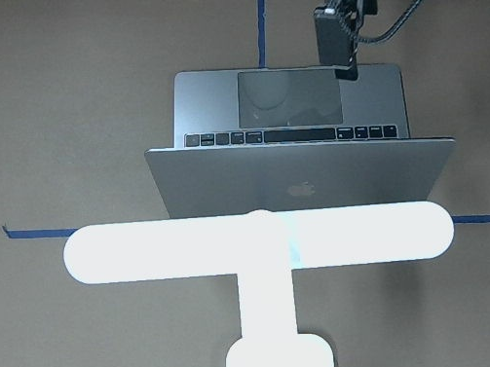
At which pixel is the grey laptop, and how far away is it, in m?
(259, 137), 0.875 m
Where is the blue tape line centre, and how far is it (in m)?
(261, 9), 0.965 m
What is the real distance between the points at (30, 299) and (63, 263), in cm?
36.8
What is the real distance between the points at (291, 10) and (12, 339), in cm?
55.8
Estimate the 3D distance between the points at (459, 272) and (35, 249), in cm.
51.3
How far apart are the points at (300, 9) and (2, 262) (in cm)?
51.6
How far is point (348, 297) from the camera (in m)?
0.807
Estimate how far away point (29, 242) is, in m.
0.813
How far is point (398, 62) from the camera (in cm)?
93.9
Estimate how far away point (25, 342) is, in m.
0.768
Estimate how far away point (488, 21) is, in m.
0.974
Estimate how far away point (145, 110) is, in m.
0.893
